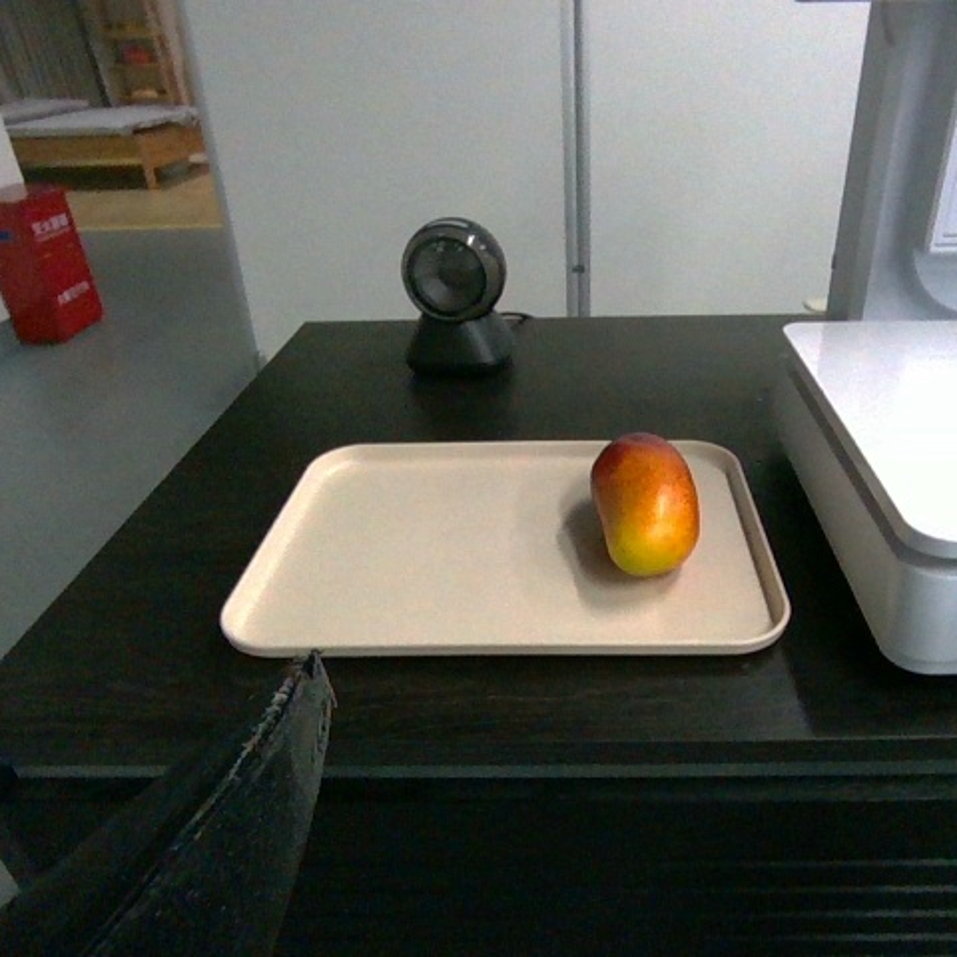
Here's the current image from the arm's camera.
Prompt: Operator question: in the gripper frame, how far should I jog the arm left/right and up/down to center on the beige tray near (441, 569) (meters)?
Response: left: 0.087 meters, down: 0.211 meters

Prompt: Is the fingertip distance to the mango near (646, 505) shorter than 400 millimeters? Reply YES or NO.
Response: YES

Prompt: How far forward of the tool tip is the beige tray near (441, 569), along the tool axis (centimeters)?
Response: about 31.5 centimeters

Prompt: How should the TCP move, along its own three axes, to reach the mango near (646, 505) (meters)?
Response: right: 0.032 meters, down: 0.160 meters, forward: 0.304 meters

